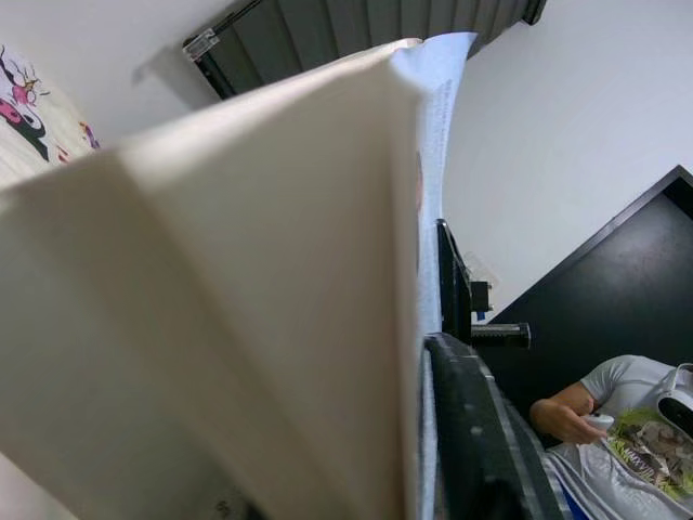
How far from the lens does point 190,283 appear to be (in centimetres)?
11.2

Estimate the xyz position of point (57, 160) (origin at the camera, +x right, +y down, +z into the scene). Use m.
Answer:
(-0.472, -0.160, 0.720)

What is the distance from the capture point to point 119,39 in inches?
34.87

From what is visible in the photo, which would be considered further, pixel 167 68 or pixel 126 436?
pixel 167 68

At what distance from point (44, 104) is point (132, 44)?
21.8 cm

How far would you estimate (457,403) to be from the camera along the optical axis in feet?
0.244

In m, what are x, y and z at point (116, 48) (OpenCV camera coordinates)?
(-0.468, -0.425, 0.893)

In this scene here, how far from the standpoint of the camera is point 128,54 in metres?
0.916

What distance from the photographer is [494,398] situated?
0.075 metres

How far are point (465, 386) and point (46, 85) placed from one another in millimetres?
1028

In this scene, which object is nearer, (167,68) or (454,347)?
(454,347)

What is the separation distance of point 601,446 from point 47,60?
4.670ft

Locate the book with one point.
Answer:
[238, 281]

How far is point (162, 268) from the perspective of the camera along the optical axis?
114mm

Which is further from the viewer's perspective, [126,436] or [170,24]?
[170,24]

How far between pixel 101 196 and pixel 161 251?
20mm

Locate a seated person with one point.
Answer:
(622, 429)

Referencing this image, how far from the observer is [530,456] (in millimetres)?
68

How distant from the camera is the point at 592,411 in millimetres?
1116
